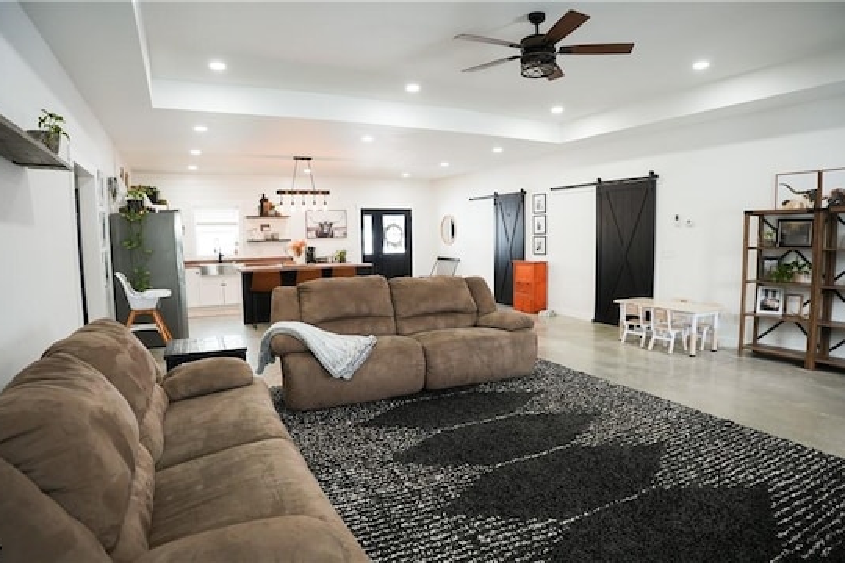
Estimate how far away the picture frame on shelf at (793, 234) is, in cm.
496.5
